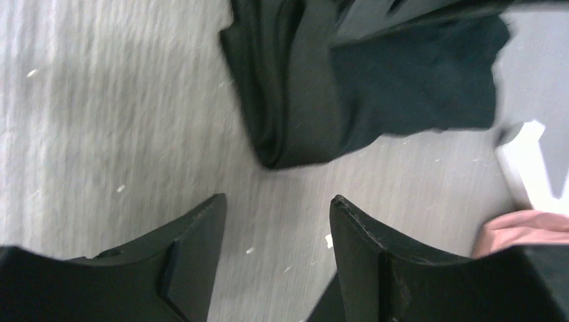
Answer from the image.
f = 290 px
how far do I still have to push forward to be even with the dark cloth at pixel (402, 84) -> 2.9 in
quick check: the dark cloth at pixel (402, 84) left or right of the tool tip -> Right
